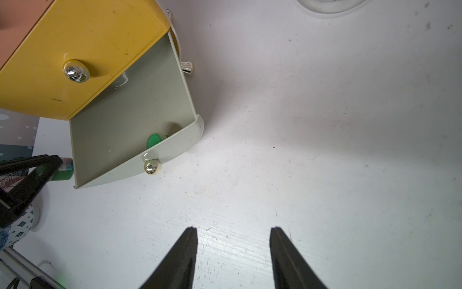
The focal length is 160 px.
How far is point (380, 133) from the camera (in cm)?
19.1
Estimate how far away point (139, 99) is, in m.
0.292
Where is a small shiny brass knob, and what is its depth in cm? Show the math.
Position in the image: (76, 71)
Endpoints: (68, 77), (85, 65)
Size in pixels = √((85 - 68)² + (77 - 65)²) = 21 px
True size ≈ 2.2 cm
Distance from the camera = focal length · true size / size in pixels = 160 · 2.2 / 21 = 16.8 cm
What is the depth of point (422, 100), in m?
0.181
